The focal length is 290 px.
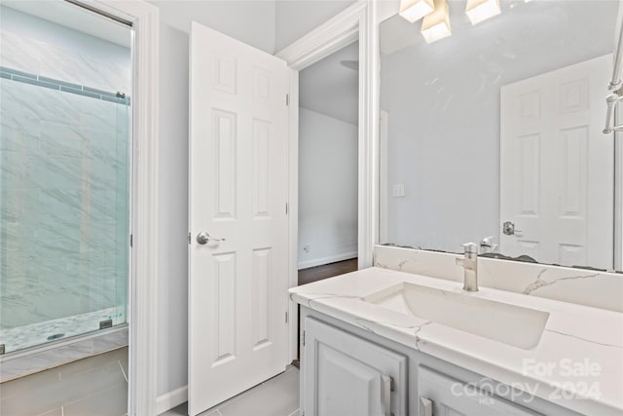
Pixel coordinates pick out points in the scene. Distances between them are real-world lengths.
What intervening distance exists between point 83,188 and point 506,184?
115 inches

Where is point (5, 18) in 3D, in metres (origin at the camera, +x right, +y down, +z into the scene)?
(-2.14, -1.33, 2.06)

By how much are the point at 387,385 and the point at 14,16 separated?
10.6ft

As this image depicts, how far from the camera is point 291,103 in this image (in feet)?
6.85

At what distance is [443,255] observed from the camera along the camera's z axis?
1.19 m

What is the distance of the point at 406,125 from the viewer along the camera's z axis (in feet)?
4.56

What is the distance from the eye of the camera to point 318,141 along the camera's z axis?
4.96 meters

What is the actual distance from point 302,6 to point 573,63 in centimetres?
158

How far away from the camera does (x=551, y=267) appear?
949 millimetres

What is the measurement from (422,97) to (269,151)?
97 cm

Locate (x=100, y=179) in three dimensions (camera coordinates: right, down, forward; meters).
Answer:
(-1.78, -0.24, 2.49)

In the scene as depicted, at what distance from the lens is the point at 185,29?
1.66 m

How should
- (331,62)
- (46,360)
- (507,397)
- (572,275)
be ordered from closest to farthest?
(507,397)
(572,275)
(46,360)
(331,62)

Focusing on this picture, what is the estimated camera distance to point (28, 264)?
220 centimetres

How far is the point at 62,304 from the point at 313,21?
2.81 m

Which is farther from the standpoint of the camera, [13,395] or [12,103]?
[12,103]

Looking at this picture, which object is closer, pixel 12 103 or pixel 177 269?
pixel 177 269

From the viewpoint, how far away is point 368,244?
147 cm

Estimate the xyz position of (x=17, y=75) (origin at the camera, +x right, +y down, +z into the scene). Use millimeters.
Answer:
(-2152, -967, 2148)

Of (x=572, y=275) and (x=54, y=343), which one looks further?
(x=54, y=343)

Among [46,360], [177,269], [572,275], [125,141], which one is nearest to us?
[572,275]

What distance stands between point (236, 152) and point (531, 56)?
4.60 ft

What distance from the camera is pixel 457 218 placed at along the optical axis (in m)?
1.21
